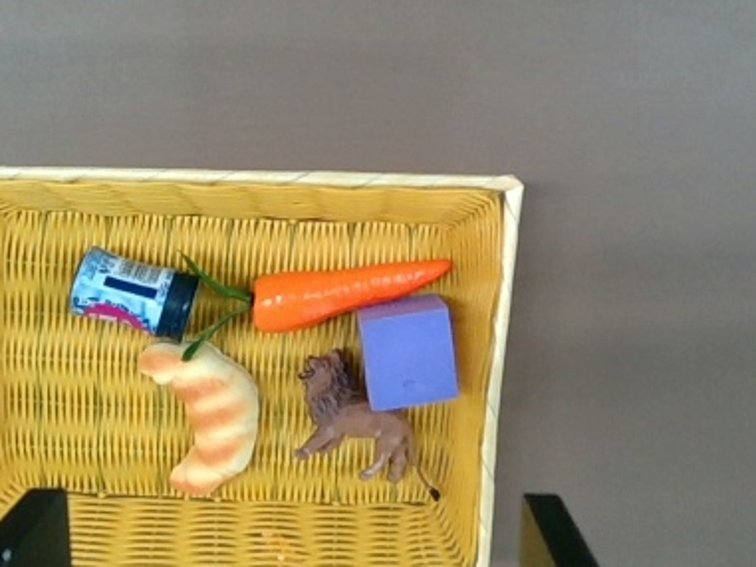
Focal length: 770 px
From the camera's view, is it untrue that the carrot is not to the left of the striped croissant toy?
No.
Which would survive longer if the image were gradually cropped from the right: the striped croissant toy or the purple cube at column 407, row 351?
The striped croissant toy.
